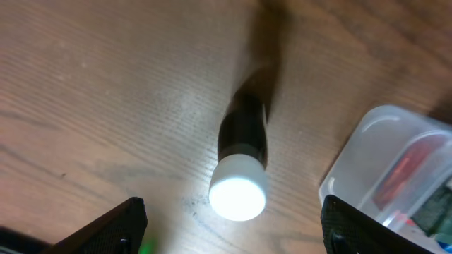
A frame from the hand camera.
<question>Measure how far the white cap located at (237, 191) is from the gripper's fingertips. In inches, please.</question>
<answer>about 0.6 in</answer>
